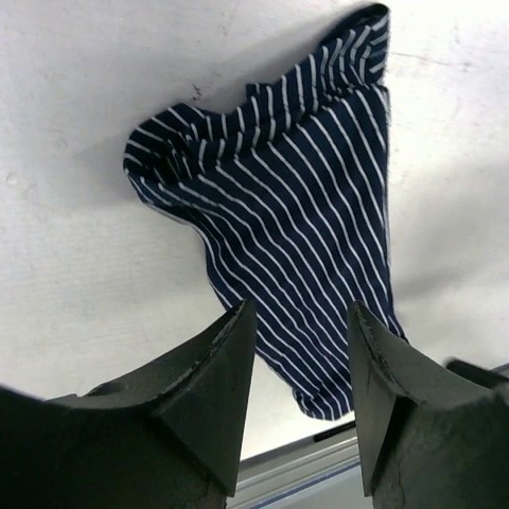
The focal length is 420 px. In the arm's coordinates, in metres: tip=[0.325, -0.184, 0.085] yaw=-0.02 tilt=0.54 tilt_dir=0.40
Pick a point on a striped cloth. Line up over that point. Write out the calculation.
Striped cloth: at (278, 179)
Spot straight below the gripper: (247, 229)
Error right in the image ≈ 0.016 m
Error up in the image ≈ 0.022 m
Image right, in the arm's axes = (cos(yaw), sin(yaw)) = (cos(-0.02), sin(-0.02)) = (1.000, -0.020)
Image up, in the arm's axes = (-sin(yaw), cos(yaw)) = (0.020, 1.000)
Move = error right × image right + error up × image up = 0.016 × (1.000, -0.020) + 0.022 × (0.020, 1.000) = (0.016, 0.022) m
New position = tip + move = (0.325, -0.184) + (0.016, 0.022) = (0.341, -0.162) m
Length of the move = √(0.016² + 0.022²) = 0.027 m
Lined up to begin with (within 0.02 m)? 0.027 ≥ 0.02, so no
